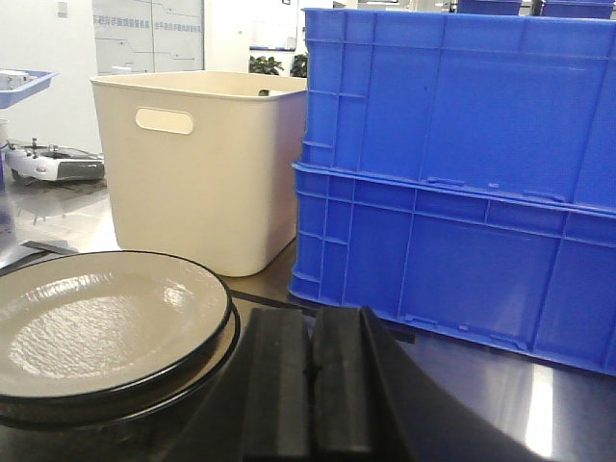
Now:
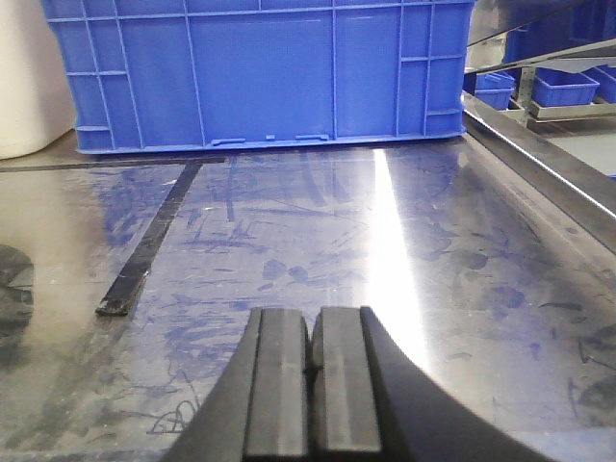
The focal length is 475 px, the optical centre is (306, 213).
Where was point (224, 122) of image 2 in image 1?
[422, 303]
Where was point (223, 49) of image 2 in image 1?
[439, 245]
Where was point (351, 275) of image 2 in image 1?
out of view
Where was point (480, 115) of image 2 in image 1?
out of view
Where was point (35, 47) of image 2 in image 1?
[276, 196]
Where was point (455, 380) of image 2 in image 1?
out of view
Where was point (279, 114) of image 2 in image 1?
[479, 310]
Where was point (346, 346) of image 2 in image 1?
moved
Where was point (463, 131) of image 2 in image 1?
out of view
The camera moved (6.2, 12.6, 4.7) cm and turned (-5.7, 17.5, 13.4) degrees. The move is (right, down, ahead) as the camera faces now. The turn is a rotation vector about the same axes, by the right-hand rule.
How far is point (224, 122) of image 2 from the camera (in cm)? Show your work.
Match in image 1: (422, 303)
Lens distortion: small
With the camera's turn undone = (422, 303) rotated by (5.7, -17.5, -13.4) degrees = (287, 241)
Disparity in y = 241 - 122 = 119 px
Pixels from centre = 241 - 213 = 28 px
Depth = (focal length * move down - pixels from centre * move ahead) / disparity = (475 * 12.6 - 28 * 4.7) / 119 = (5985 - 131.6) / 119 = 5853.4 / 119 = 49.2 cm
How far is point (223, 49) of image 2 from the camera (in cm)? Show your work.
Match in image 1: (439, 245)
Lens distortion: small
With the camera's turn undone = (439, 245) rotated by (5.7, -17.5, -13.4) degrees = (290, 184)
Disparity in y = 184 - 49 = 135 px
Pixels from centre = 184 - 213 = -29 px
Depth = (focal length * move down - pixels from centre * move ahead) / disparity = (475 * 12.6 - (-29) * 4.7) / 135 = (5985 - (-136.3)) / 135 = 6121.3 / 135 = 45.3 cm
